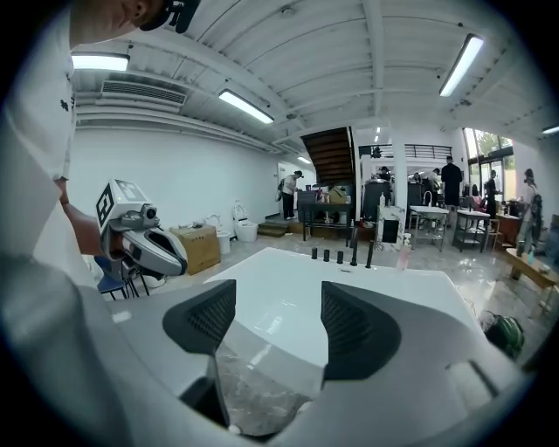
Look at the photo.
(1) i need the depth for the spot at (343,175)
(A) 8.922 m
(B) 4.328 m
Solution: B
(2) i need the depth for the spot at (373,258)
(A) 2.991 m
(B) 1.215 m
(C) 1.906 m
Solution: C
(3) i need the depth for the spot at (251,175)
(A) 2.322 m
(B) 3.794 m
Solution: B
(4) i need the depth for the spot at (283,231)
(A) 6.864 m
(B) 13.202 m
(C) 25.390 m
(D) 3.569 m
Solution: D
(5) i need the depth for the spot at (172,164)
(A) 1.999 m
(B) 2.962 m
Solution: A
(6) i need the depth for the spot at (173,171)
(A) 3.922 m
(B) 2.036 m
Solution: B
